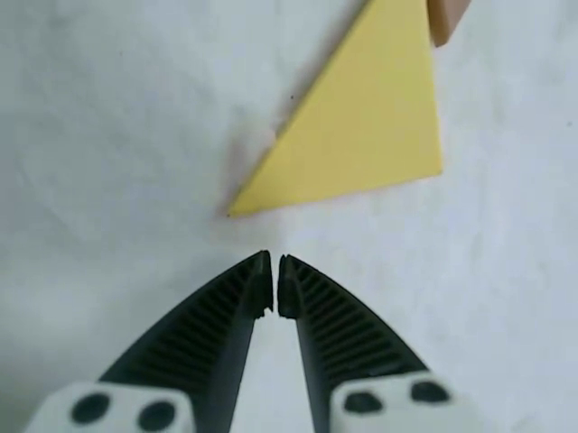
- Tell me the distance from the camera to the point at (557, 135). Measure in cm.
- Approximately 15.4 cm.
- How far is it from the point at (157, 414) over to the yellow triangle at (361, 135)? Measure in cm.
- Approximately 10.4 cm.
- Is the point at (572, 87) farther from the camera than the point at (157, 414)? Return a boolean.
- True
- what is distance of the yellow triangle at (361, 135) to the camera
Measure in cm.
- Approximately 14.1 cm.
